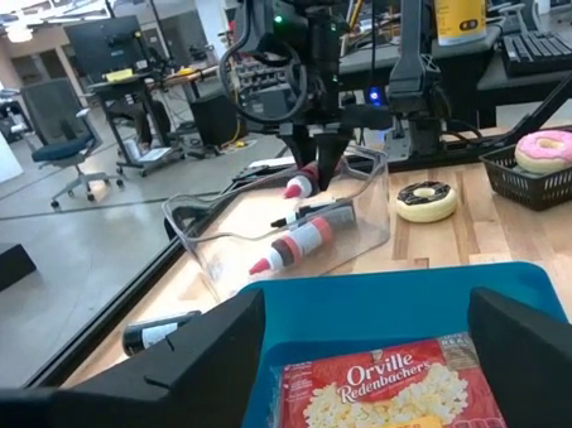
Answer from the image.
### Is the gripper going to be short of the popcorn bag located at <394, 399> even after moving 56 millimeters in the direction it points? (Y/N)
Y

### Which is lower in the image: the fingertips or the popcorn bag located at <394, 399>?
the popcorn bag located at <394, 399>

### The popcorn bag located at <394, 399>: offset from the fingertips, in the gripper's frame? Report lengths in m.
0.034 to the right / 0.157 down / 0.136 forward

